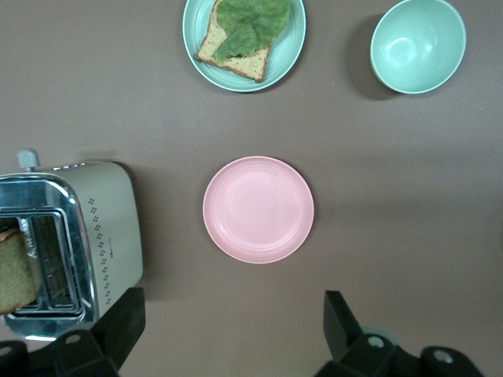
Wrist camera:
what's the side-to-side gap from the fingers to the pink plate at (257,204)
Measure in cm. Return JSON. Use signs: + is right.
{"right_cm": 1.6}

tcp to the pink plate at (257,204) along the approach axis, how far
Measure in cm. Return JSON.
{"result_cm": 40.1}

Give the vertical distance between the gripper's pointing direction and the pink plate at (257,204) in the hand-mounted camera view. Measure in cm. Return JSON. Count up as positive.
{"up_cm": 0.4}

